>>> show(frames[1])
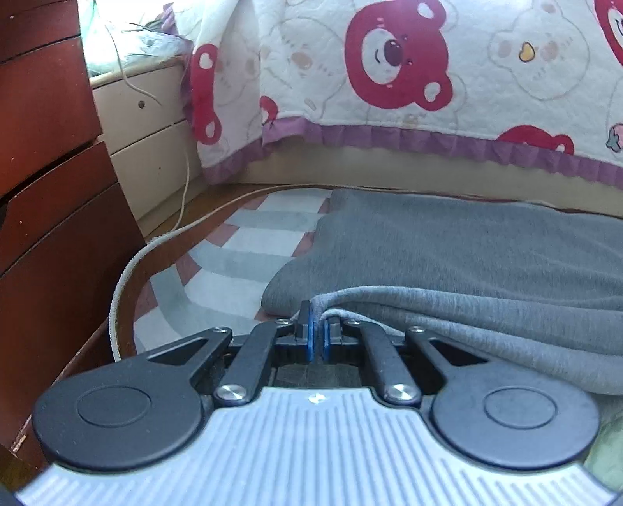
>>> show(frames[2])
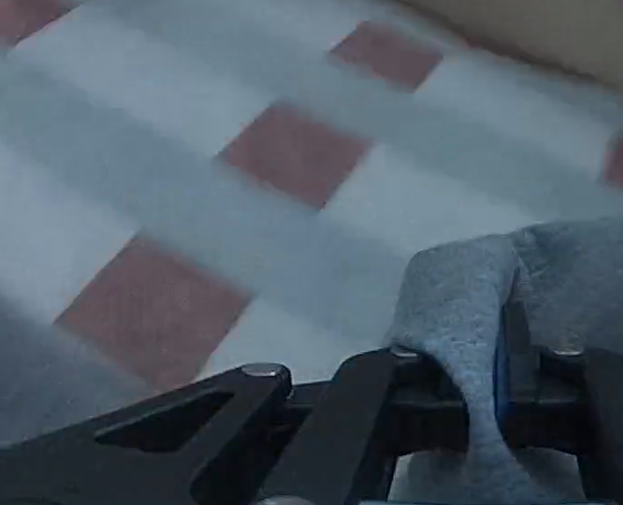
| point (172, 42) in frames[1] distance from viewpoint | 50.5 centimetres |
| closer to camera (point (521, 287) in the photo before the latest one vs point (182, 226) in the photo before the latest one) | point (521, 287) in the photo before the latest one |
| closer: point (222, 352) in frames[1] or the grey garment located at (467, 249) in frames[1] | point (222, 352) in frames[1] |
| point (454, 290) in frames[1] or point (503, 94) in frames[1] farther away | point (503, 94) in frames[1] |
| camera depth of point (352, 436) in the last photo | 8.3 centimetres |
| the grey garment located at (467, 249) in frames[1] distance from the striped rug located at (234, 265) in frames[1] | 35.7 centimetres |
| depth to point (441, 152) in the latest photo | 38.1 centimetres |
